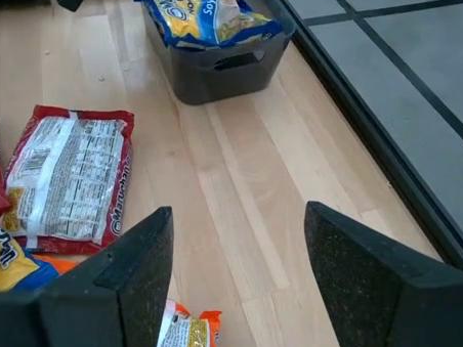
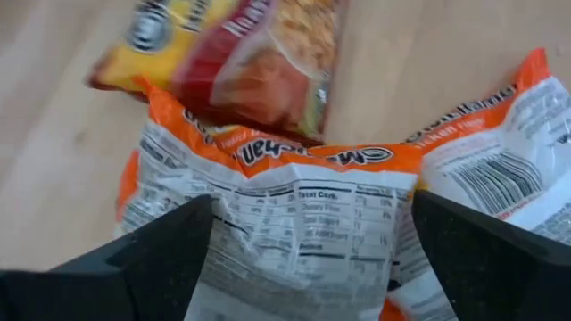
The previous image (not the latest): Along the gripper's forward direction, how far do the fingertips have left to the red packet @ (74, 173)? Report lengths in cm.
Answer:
18
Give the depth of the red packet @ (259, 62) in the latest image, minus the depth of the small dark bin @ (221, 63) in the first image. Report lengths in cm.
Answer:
-20
